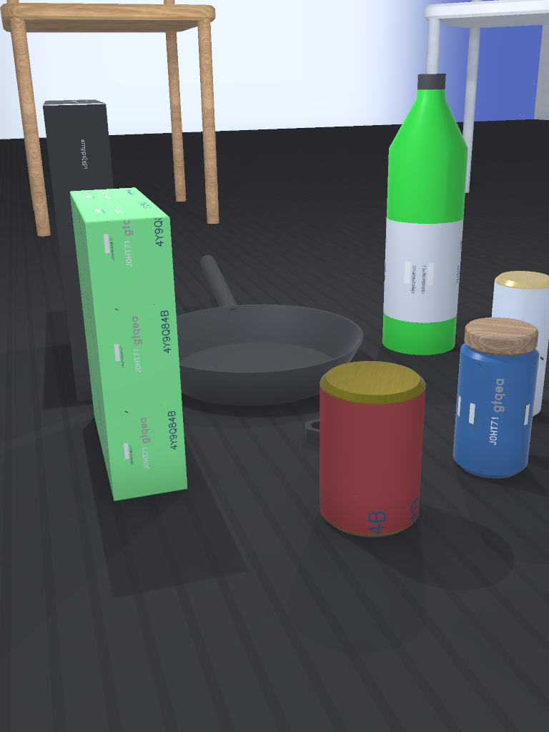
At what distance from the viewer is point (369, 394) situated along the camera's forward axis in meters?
0.510

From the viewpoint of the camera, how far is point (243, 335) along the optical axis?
3.108 feet

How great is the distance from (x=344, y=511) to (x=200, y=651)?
0.495 ft

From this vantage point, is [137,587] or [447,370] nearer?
[137,587]

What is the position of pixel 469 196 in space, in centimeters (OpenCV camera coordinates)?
(53.7, -46.8, 210.7)

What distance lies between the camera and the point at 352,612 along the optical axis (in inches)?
18.48

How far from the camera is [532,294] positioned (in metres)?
0.682

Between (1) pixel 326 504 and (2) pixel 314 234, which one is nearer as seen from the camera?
(1) pixel 326 504

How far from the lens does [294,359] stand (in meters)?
0.887

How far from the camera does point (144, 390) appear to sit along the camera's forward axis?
0.577m

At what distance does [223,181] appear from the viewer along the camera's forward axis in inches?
98.69

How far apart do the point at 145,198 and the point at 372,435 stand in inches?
10.84

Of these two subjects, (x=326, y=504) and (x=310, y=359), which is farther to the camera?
(x=310, y=359)

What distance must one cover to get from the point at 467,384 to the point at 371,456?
0.431 feet

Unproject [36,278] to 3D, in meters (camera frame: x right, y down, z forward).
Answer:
(-0.404, -0.149, 1.299)

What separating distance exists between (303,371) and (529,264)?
0.740m

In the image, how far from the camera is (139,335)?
22.10 inches

